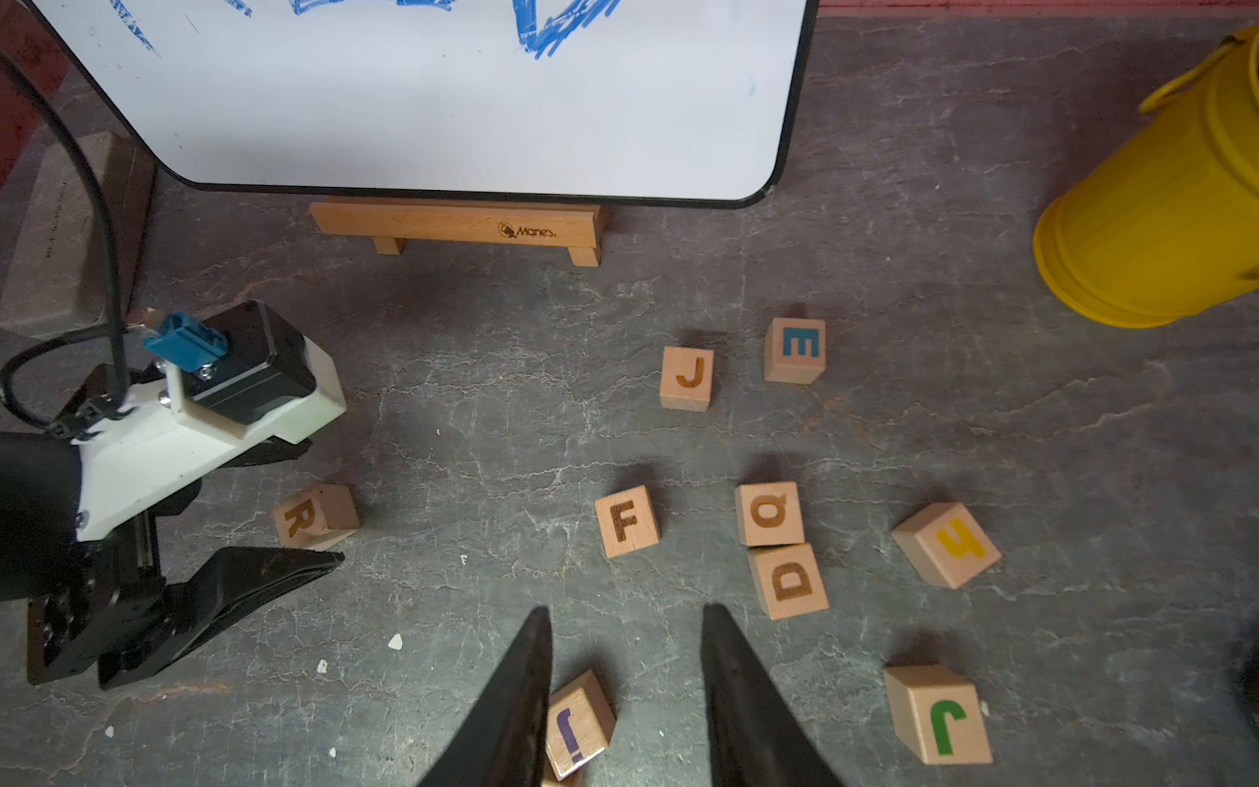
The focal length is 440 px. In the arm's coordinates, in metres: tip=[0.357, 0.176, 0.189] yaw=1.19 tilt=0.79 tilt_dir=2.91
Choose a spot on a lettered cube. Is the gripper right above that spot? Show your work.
Lettered cube: pixel (933, 700)
Going straight down, the gripper lands at: (669, 576)
Offset right in the image ≈ 0.122 m
Offset up in the image ≈ -0.047 m
Image right, in the arm's axes = (cos(yaw), sin(yaw)) = (cos(1.19), sin(1.19)) = (0.372, 0.928)
Image up, in the arm's axes = (-sin(yaw), cos(yaw)) = (-0.928, 0.372)
Move = offset right * image right + offset up * image up = 0.122 * (0.372, 0.928) + (-0.047) * (-0.928, 0.372) = (0.089, 0.096) m
New position = tip + move = (0.357, 0.176) + (0.089, 0.096) = (0.446, 0.272) m
Length of the move = sqrt(0.089^2 + 0.096^2) = 0.131 m
Lined up (within 0.02 m)? 0.131 >= 0.02, so no
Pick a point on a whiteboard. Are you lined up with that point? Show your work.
Whiteboard: pixel (610, 100)
Going straight down, the gripper lands at: (669, 576)
Offset right in the image ≈ -0.019 m
Offset up in the image ≈ 0.221 m
Image right, in the arm's axes = (cos(yaw), sin(yaw)) = (cos(1.19), sin(1.19)) = (0.372, 0.928)
Image up, in the arm's axes = (-sin(yaw), cos(yaw)) = (-0.928, 0.372)
Move = offset right * image right + offset up * image up = -0.019 * (0.372, 0.928) + 0.221 * (-0.928, 0.372) = (-0.212, 0.065) m
New position = tip + move = (0.357, 0.176) + (-0.212, 0.065) = (0.145, 0.241) m
Length of the move = sqrt((-0.212)^2 + 0.065^2) = 0.222 m
Lined up (within 0.02 m)? 0.222 >= 0.02, so no
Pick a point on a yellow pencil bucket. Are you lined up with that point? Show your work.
Yellow pencil bucket: pixel (1117, 260)
Going straight down, the gripper lands at: (669, 576)
Offset right in the image ≈ 0.243 m
Offset up in the image ≈ 0.152 m
Image right, in the arm's axes = (cos(yaw), sin(yaw)) = (cos(1.19), sin(1.19)) = (0.372, 0.928)
Image up, in the arm's axes = (-sin(yaw), cos(yaw)) = (-0.928, 0.372)
Move = offset right * image right + offset up * image up = 0.243 * (0.372, 0.928) + 0.152 * (-0.928, 0.372) = (-0.051, 0.282) m
New position = tip + move = (0.357, 0.176) + (-0.051, 0.282) = (0.306, 0.458) m
Length of the move = sqrt((-0.051)^2 + 0.282^2) = 0.287 m
Lined up (within 0.02 m)? 0.287 >= 0.02, so no
